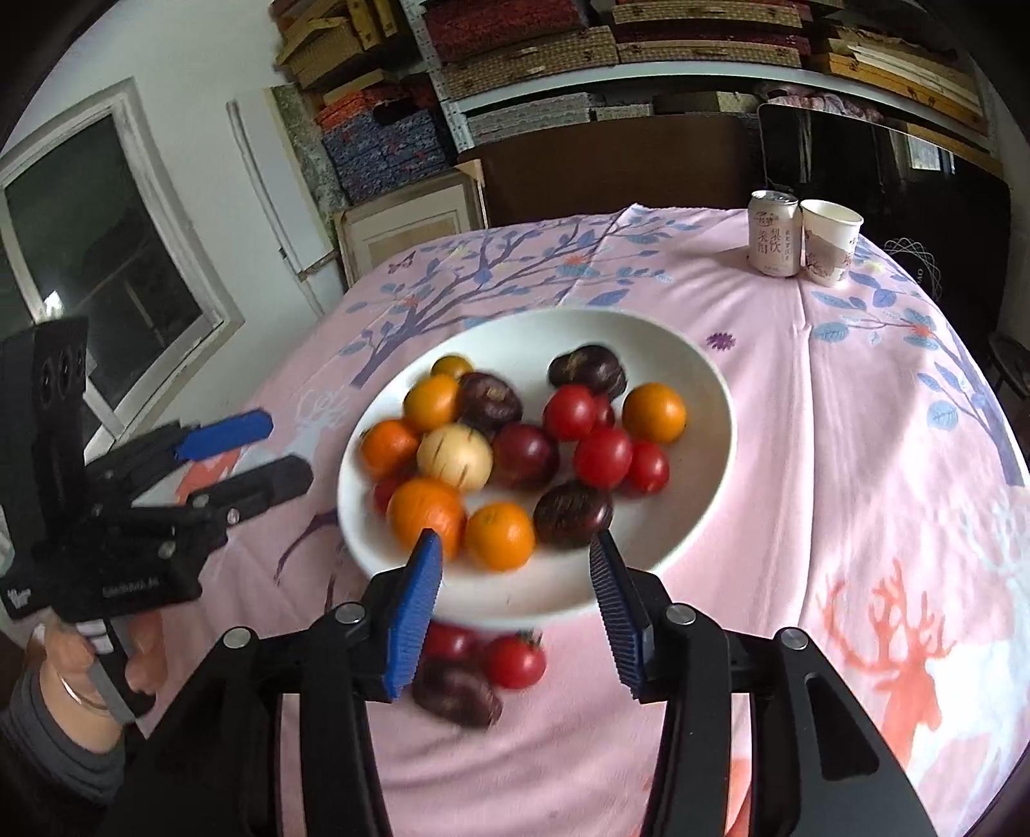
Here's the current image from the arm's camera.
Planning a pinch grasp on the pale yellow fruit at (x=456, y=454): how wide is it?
4.0 centimeters
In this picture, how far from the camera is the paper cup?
29.0 centimeters
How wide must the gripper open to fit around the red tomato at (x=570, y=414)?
2.9 centimeters
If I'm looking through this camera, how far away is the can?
29.6 centimeters
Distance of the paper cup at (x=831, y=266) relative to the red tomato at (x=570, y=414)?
35.3 centimeters
